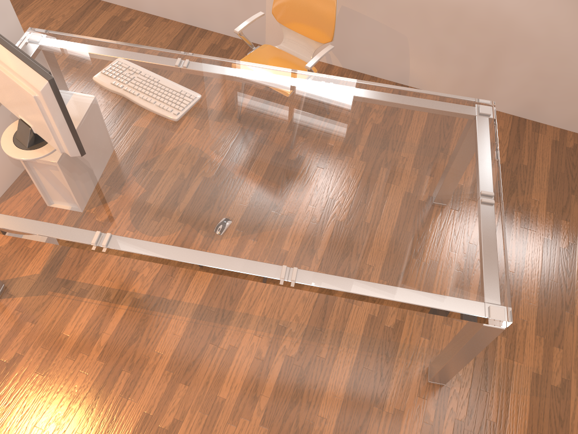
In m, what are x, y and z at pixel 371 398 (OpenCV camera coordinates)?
(0.37, 0.81, 2.25)

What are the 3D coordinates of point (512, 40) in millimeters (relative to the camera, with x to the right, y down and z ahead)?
(1315, -1033, 2941)

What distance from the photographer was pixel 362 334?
2.42 metres

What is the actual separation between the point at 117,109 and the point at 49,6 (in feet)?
7.25

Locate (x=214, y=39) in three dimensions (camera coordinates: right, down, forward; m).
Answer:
(-0.54, -1.28, 3.62)

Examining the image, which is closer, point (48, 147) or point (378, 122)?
point (48, 147)

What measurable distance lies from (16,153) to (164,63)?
0.77 metres

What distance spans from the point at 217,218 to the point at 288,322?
2.67 ft

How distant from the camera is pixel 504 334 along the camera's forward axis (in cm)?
245

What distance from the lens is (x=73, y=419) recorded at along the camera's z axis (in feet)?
7.01

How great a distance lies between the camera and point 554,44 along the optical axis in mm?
2871

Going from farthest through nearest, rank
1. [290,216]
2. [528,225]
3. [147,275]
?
1. [528,225]
2. [147,275]
3. [290,216]

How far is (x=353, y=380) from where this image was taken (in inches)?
90.2

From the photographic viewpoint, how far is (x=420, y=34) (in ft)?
10.2

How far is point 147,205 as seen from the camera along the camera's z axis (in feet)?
6.14

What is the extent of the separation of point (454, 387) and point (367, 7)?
2.24 m

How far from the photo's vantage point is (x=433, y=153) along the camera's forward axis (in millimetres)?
2091

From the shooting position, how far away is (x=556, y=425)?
2225 millimetres

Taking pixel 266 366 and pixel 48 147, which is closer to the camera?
pixel 48 147

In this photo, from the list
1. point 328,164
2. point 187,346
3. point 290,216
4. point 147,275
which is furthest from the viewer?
point 147,275

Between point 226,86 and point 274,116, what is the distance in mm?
284

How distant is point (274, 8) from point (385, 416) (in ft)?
7.20

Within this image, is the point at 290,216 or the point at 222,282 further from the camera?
the point at 222,282
